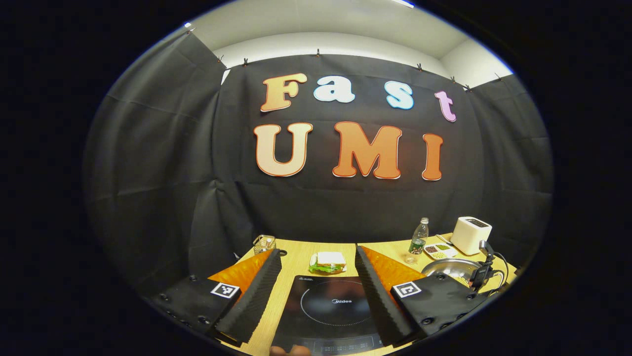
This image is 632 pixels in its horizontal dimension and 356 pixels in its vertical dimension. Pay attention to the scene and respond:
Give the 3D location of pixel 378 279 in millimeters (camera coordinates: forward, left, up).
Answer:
(73, -39, -70)

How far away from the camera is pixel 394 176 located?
2.333ft

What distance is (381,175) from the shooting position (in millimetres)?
713

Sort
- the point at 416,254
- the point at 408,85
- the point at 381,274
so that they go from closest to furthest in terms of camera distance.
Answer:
the point at 381,274
the point at 416,254
the point at 408,85

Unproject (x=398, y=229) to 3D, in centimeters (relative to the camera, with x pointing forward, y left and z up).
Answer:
(73.5, -45.1, -31.0)

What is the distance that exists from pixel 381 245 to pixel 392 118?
738 mm

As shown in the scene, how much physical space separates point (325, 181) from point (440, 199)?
2.291 feet

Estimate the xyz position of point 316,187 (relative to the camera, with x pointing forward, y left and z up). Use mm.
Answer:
(746, -2, -44)

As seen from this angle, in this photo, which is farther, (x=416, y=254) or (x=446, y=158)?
(x=446, y=158)

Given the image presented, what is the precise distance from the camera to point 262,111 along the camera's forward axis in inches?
29.50

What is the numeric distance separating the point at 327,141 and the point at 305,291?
688 millimetres

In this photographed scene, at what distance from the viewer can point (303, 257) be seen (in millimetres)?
583

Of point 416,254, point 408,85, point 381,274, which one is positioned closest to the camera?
point 381,274

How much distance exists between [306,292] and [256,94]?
3.430ft

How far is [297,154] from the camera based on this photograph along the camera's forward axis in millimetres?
750

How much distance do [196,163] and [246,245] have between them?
61.3cm

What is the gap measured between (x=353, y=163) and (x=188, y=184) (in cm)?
81.7

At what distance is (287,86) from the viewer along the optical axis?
73.7 cm

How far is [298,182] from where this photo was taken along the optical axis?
0.755 m

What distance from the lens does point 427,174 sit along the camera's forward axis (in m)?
0.696

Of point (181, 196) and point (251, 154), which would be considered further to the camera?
point (251, 154)

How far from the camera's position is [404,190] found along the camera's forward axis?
2.342 feet
